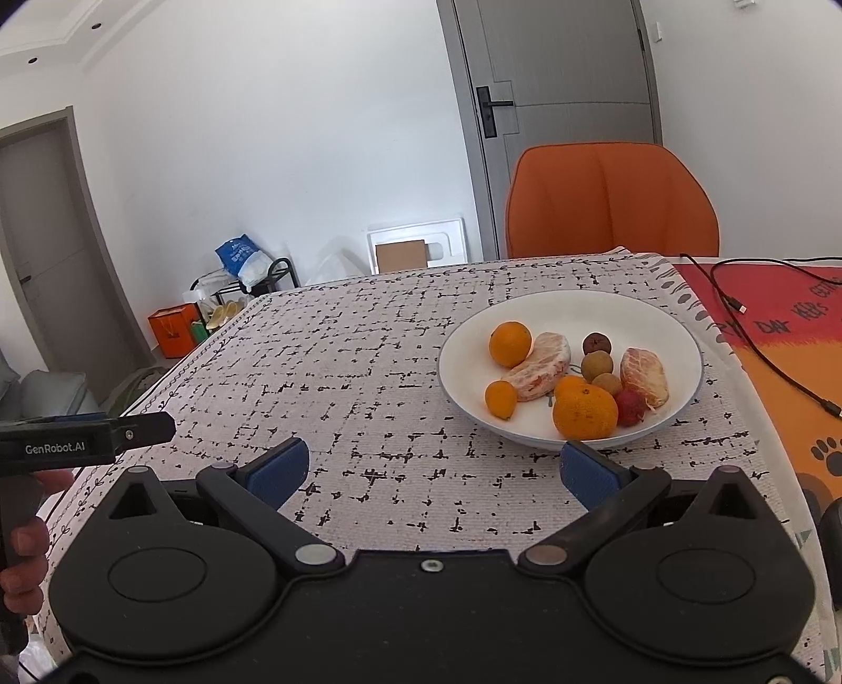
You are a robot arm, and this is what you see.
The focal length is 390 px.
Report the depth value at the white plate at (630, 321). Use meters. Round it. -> Estimated at 0.32 m.
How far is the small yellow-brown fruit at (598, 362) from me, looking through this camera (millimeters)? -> It's roughly 276 mm from the lens.
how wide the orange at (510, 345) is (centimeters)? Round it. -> Close to 4 cm.
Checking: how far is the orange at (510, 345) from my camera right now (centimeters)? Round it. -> About 31 cm from the camera.
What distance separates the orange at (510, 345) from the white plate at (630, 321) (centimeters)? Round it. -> Best guess: 11 cm.
